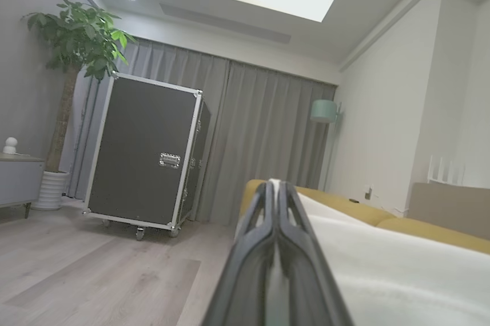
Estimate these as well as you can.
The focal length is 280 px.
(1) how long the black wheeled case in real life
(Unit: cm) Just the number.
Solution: 116
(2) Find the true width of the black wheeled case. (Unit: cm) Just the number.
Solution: 72
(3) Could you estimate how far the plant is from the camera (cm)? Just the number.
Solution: 240
